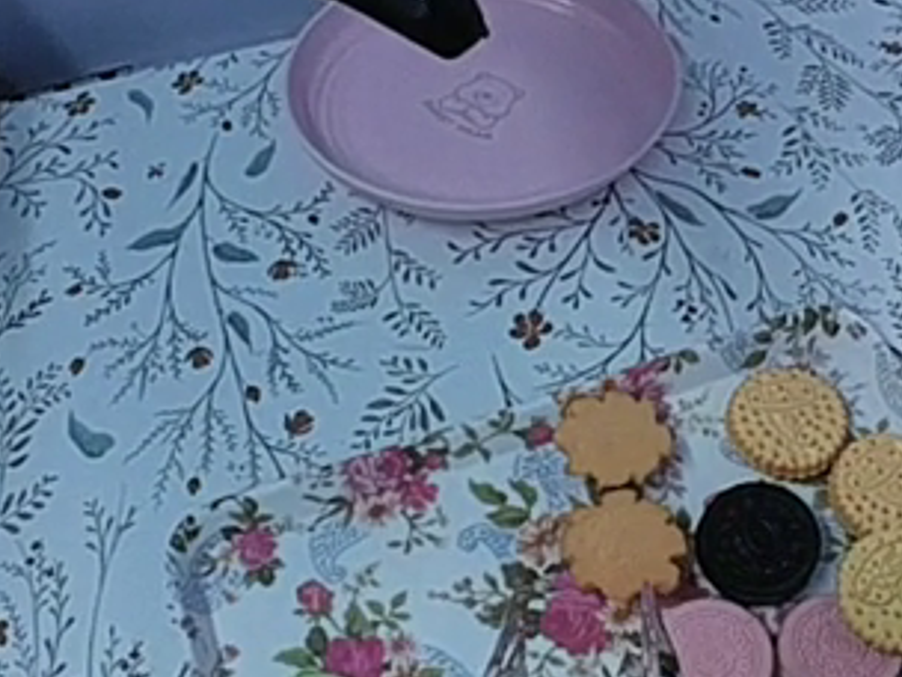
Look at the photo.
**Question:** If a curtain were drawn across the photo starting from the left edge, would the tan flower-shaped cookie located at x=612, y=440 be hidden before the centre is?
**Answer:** no

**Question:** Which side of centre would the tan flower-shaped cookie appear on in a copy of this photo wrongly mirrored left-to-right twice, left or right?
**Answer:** right

